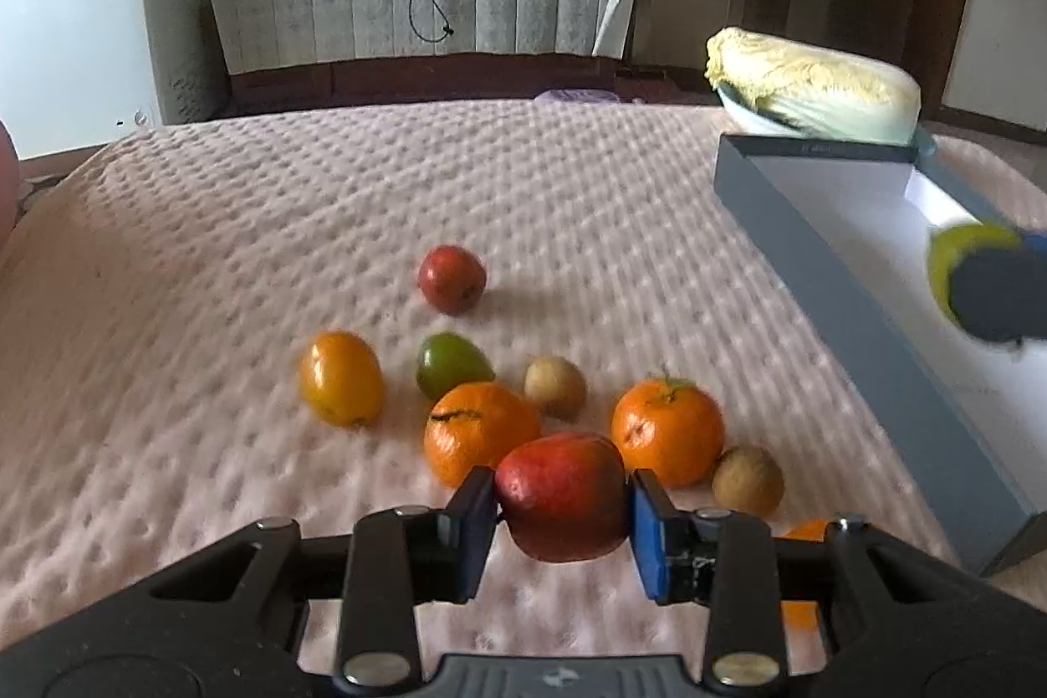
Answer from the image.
**Question:** Is the left half of the image free of the part of the grey box seen at x=1026, y=445?
**Answer:** yes

**Question:** For an observer way out past the green fruit seen at x=450, y=361 and the red fruit seen at x=562, y=486, facing the camera, which would be the foreground object, the red fruit seen at x=562, y=486 or the green fruit seen at x=450, y=361?
**Answer:** the green fruit

